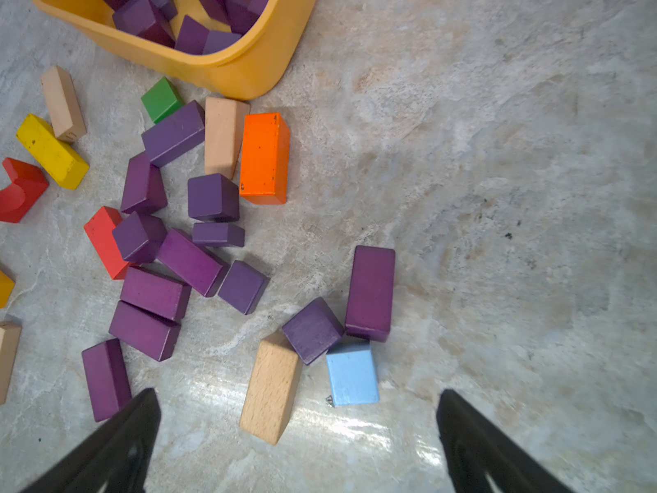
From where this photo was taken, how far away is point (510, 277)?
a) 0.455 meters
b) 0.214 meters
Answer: b
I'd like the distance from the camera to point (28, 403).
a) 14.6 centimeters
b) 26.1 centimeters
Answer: b
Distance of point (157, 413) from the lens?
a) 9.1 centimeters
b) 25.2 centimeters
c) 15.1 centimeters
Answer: a
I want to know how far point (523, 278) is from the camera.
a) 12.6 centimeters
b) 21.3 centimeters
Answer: b
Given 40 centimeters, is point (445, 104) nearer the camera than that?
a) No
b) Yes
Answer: b
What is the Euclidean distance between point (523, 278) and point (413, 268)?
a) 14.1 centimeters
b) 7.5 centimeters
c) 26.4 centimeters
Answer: b
